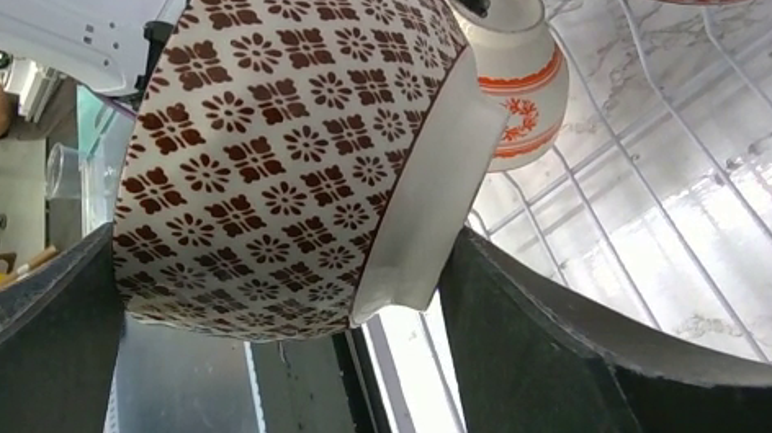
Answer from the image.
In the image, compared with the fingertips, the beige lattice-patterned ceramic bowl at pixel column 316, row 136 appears higher.
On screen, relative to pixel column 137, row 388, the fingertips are higher.
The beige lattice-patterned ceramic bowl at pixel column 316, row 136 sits 4cm from the gripper's fingertips.
